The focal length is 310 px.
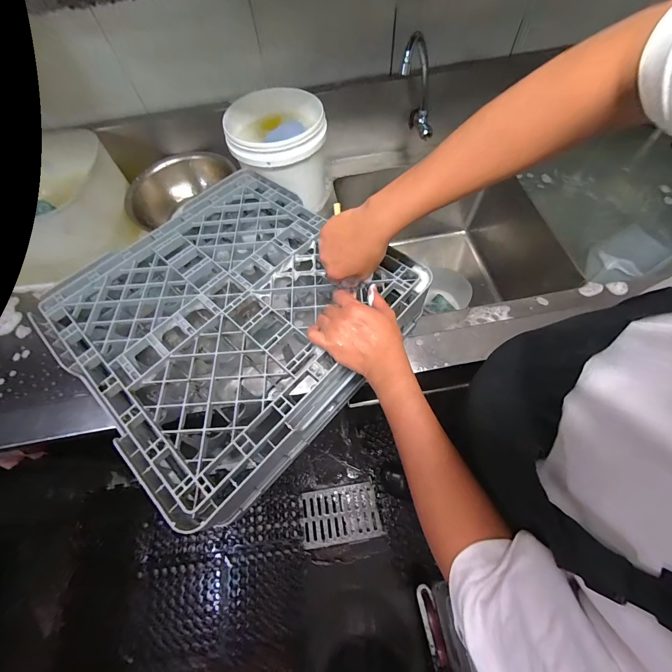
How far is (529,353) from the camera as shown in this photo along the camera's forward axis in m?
0.328

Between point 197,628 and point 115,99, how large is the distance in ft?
5.154

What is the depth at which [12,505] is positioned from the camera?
3.630 feet

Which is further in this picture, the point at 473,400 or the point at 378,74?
the point at 378,74

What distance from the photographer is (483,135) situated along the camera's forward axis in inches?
11.66

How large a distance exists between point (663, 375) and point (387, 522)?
122.2 cm

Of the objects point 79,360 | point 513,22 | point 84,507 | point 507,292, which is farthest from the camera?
point 84,507

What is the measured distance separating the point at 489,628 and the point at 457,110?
0.978 meters

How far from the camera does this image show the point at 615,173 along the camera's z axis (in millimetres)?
836

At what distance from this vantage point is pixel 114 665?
1031mm

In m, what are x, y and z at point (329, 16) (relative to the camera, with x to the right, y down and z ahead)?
(-0.013, -0.658, 0.645)

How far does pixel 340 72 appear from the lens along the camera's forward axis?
770mm

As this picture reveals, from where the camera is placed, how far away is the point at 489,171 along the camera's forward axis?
31.4 centimetres

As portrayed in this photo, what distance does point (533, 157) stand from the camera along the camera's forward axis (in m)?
0.294

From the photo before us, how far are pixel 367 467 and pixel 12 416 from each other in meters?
1.114

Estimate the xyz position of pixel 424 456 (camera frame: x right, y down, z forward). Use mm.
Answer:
(99, 134, 348)

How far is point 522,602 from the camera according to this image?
0.230 m

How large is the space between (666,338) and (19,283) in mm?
1095

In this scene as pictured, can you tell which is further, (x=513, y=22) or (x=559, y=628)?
(x=513, y=22)

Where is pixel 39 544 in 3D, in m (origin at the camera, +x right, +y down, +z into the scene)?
(-1.045, 0.735, 1.108)

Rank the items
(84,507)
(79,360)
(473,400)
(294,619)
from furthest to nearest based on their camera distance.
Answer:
(84,507)
(294,619)
(79,360)
(473,400)

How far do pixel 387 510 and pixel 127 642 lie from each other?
0.983 metres

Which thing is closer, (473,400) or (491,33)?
(473,400)
